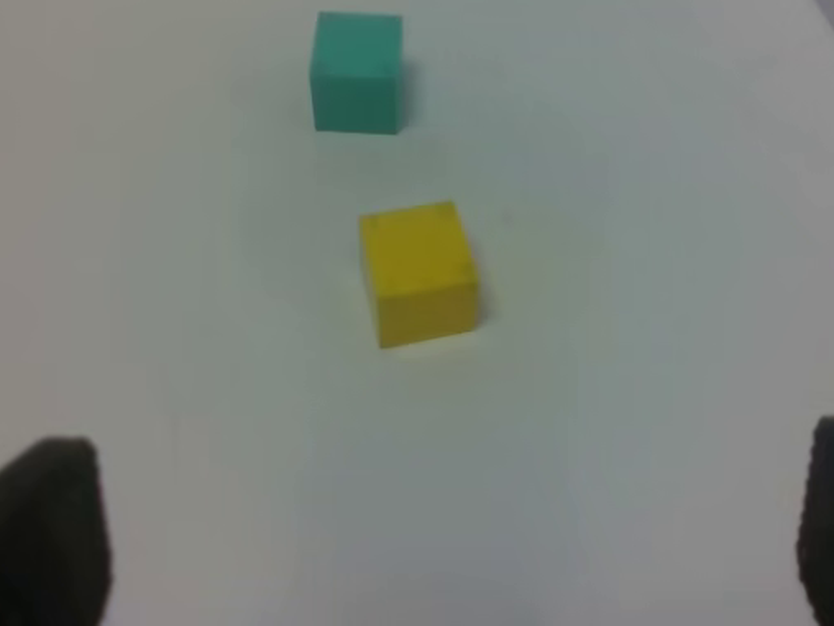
Compared to 4 in, is the yellow block at pixel (417, 270) wider? (yes/no)
Answer: No
How far away from the viewer does the loose teal block at pixel (358, 69) sit? No need to be exact.
Answer: 19 in
Let me know the depth of the yellow block at pixel (417, 270). No need to be exact.
Answer: 16 in
